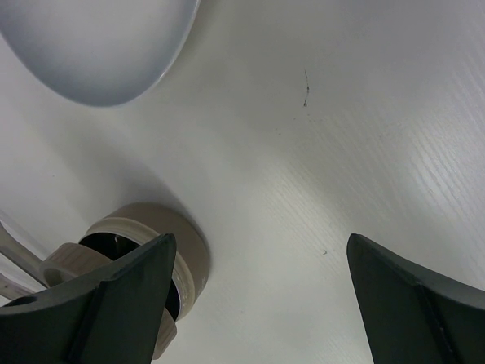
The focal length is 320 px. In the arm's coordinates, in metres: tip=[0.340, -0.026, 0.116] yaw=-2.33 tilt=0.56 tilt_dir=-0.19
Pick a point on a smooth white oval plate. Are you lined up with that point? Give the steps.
Smooth white oval plate: pixel (100, 52)
Spot straight below the gripper: (306, 172)
Error right in the image ≈ -0.158 m
Error up in the image ≈ 0.085 m
Image right, in the arm's axes = (cos(yaw), sin(yaw)) = (cos(-2.33), sin(-2.33)) = (-0.688, -0.725)
Image up, in the arm's axes = (-sin(yaw), cos(yaw)) = (0.725, -0.688)
Move = error right × image right + error up × image up = -0.158 × (-0.688, -0.725) + 0.085 × (0.725, -0.688) = (0.170, 0.056) m
Target = tip + move = (0.340, -0.026) + (0.170, 0.056) = (0.510, 0.030) m
Distance to move = √(0.170² + 0.056²) = 0.179 m
Lined up (within 0.02 m)? 0.179 ≥ 0.02, so no
